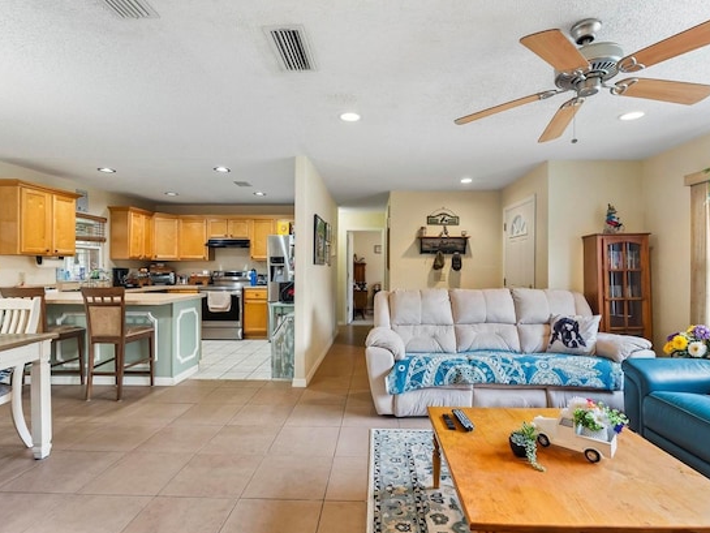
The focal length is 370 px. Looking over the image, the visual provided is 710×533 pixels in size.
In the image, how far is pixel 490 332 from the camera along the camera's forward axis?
11.3ft

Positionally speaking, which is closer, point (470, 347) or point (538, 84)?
point (538, 84)

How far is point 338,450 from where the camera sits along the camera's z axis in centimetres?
243

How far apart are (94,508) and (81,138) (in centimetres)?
301

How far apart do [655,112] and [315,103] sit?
2533mm

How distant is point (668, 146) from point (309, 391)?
13.7 feet

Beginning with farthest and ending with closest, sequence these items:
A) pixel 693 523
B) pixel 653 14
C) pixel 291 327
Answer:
pixel 291 327 → pixel 653 14 → pixel 693 523

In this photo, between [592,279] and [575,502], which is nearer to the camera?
[575,502]

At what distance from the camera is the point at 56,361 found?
3830 mm

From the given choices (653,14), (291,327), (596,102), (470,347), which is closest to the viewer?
(653,14)

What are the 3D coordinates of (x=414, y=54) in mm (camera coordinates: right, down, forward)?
(319, -1119, 1941)

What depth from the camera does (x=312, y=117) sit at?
284 centimetres

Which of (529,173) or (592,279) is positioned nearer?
(592,279)

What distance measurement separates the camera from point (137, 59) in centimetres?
206

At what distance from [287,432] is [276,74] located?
2393 mm

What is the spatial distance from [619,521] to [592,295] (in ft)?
10.1

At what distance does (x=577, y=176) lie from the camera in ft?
12.9

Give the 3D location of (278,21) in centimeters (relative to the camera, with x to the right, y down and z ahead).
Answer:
(-35, -112, 170)

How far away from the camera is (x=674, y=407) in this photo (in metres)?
1.99

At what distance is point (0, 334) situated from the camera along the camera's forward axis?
247 cm

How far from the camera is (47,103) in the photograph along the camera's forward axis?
8.67 ft

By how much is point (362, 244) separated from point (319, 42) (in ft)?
26.3

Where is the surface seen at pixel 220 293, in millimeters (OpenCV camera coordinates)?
(-2177, 446, 6111)
